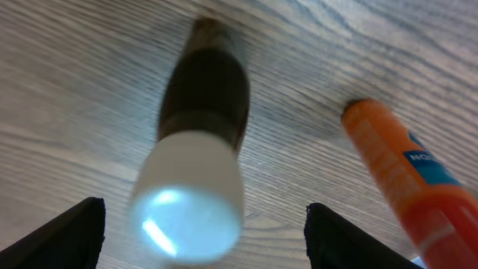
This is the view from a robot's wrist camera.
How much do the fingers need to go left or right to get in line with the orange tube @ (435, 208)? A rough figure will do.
Maybe 9 cm to the right.
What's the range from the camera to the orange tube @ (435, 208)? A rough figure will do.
Estimated at 10 cm.
